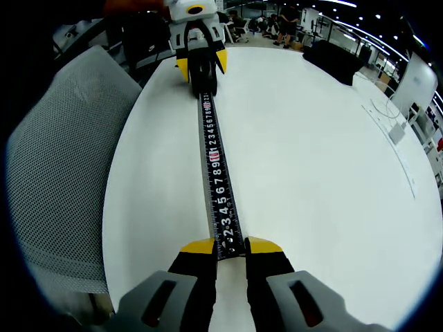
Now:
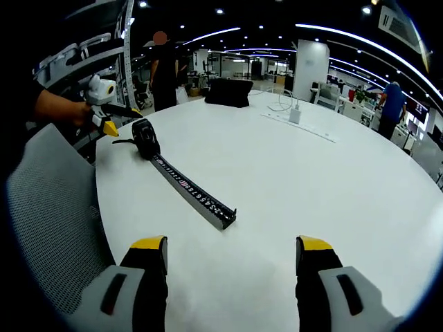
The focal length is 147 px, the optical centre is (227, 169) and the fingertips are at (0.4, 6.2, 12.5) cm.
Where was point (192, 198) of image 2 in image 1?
[208, 187]
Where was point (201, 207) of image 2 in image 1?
[210, 209]
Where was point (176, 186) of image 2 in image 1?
[202, 153]
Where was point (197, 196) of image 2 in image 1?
[218, 190]
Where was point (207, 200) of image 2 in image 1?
[226, 204]
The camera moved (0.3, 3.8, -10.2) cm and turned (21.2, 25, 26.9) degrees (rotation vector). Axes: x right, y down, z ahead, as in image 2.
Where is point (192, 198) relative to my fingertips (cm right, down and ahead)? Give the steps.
Match in image 1: (208, 187)
Lens distortion: small
With the camera's turn undone = (208, 187) rotated by (-21.2, -25, -26.9) degrees = (157, 283)
Disparity in y = 283 − 198 = 85 px
Pixels from centre = 283 − 169 = 114 px
Depth = (focal length × move down − pixels from centre × move ahead) ÷ disparity = (147 × 3.8 − 114 × (-10.2)) ÷ 85 = (558.6 − (-1162.8)) ÷ 85 = 1721.4 ÷ 85 = 20.3 cm
Right of the camera ≈ -5.0 cm
Down from the camera ≈ 4.0 cm
From the fingertips = (right, down, depth) − fingertips = (-5.0, 4.0, 20.3) − (0.4, 6.2, 12.5) = (-5.4, -2.2, 7.8) cm
Between the fingers? no
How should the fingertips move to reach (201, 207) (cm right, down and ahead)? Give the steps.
Match in image 1: (210, 209)
Lens distortion: small
With the camera's turn undone = (210, 209) rotated by (-21.2, -25, -26.9) degrees = (172, 312)
Disparity in y = 312 − 207 = 105 px
Pixels from centre = 312 − 169 = 143 px
Depth = (focal length × move down − pixels from centre × move ahead) ÷ disparity = (147 × 3.8 − 143 × (-10.2)) ÷ 105 = (558.6 − (-1458.6)) ÷ 105 = 2017.2 ÷ 105 = 19.2 cm
Right of the camera = (x − centre x) × depth ÷ focal length = (201 − 227) × 19.2 ÷ 147 = -3.4 cm
Down from the camera = (y − centre y) × depth ÷ focal length = (207 − 169) × 19.2 ÷ 147 = 5.0 cm
From the fingertips = (right, down, depth) − fingertips = (-3.4, 5.0, 19.2) − (0.4, 6.2, 12.5) = (-3.8, -1.2, 6.7) cm
Between the fingers? no
